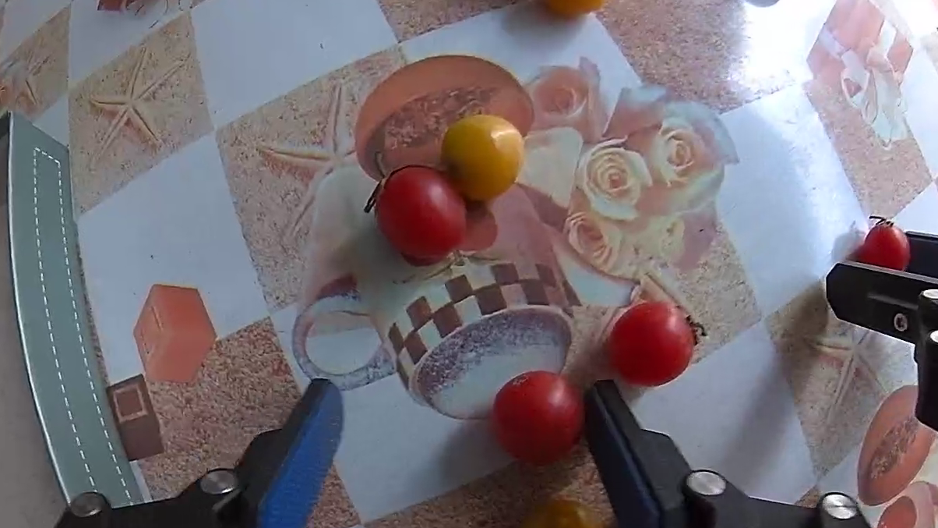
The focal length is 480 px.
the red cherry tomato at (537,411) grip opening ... 0.9 in.
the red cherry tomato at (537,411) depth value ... 4.2 in.
